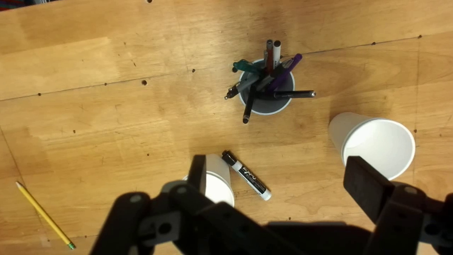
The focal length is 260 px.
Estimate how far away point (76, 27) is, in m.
0.44
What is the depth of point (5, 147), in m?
0.51
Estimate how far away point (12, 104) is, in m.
0.48
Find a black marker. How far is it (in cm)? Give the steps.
Location: (250, 179)
Edge pixels: (223, 151), (270, 197)
Size in the image = √((270 - 223)² + (197 - 151)²) = 66 px
Actual size ≈ 12.3 cm
Depth = focal length × actual size / size in the image = 260 × 12.3 / 66 = 48.5 cm
